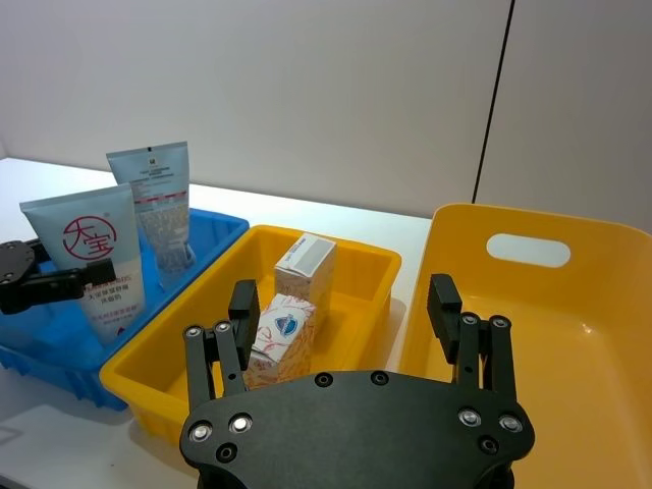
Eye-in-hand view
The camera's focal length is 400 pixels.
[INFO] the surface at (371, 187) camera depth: 25.0 inches
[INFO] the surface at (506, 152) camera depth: 21.0 inches
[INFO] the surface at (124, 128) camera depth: 27.8 inches
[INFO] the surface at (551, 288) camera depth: 17.0 inches
